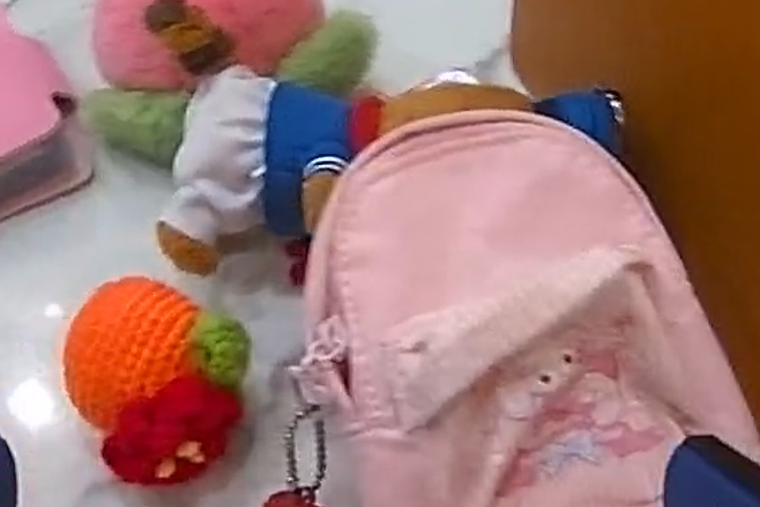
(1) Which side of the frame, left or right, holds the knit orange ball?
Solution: left
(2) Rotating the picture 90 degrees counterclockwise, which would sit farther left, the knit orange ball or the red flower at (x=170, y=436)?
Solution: the knit orange ball
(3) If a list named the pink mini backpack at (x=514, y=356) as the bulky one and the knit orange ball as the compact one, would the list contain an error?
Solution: no
